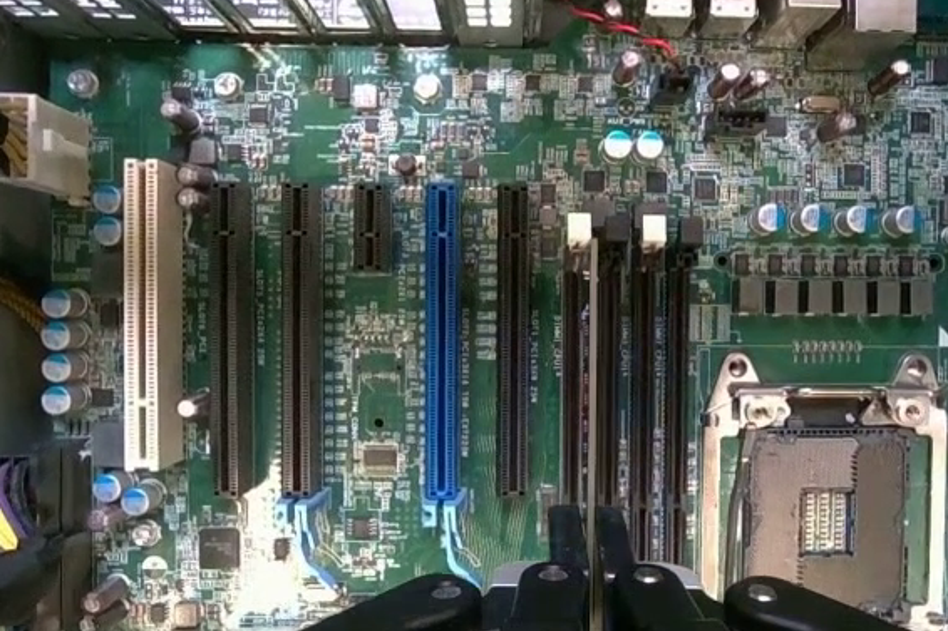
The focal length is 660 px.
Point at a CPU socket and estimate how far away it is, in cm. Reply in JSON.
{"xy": [828, 504], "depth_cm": 19.9}
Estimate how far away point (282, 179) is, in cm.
19.4
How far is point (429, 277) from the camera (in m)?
0.186
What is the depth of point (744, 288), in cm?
19.3
